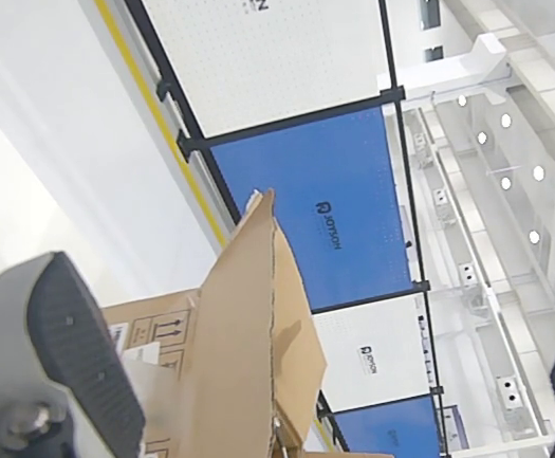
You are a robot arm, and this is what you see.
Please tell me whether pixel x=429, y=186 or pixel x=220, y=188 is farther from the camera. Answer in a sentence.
When pixel x=429, y=186 and pixel x=220, y=188 are compared by camera distance, the farther is pixel x=429, y=186.
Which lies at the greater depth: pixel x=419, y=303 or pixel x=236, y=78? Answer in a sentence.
Out of pixel x=419, y=303 and pixel x=236, y=78, the one further from the camera is pixel x=419, y=303.
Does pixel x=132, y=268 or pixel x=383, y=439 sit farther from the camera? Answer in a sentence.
In terms of distance to the camera, between pixel x=132, y=268 and pixel x=383, y=439 the larger belongs to pixel x=383, y=439.
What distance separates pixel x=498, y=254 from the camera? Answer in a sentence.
The range from the camera to pixel x=498, y=254 is 7.29 metres.
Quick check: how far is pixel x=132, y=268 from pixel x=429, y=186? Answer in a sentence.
Taking depth into account, pixel x=132, y=268 and pixel x=429, y=186 are 6.22 metres apart.
